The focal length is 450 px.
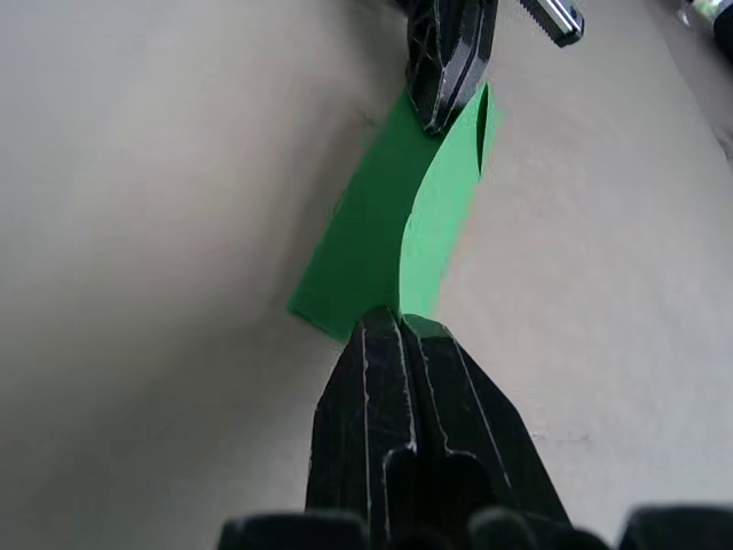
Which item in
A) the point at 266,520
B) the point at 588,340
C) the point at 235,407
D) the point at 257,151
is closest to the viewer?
the point at 266,520

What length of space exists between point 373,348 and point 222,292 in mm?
38

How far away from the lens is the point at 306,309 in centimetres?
10.8

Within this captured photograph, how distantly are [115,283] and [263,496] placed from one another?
4.9 cm

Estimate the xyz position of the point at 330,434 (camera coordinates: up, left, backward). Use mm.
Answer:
(-23, 5, -63)

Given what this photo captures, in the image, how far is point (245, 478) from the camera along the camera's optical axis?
0.265ft

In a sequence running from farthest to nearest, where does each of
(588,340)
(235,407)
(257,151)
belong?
1. (588,340)
2. (257,151)
3. (235,407)

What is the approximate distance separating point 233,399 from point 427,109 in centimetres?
11.7

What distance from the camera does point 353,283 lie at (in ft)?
0.377

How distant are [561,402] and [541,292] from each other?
36 millimetres

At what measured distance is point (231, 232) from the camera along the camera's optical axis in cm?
10.3

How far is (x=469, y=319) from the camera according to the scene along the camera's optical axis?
126 millimetres

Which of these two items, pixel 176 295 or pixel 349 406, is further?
pixel 176 295

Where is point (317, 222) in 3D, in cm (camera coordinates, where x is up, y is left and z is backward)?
(1.3, 1.3, -11.7)

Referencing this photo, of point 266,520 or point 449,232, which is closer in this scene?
point 266,520

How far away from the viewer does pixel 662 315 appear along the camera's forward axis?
180 mm

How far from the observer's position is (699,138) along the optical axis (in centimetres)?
30.8

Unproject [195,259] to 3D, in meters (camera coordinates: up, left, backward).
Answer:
(0.003, 0.037, -0.096)

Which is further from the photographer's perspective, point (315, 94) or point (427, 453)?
point (315, 94)

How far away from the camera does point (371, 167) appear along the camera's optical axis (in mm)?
138

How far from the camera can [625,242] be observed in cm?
19.0

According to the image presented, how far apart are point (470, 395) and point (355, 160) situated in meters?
0.088

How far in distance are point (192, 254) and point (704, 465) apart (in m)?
0.178
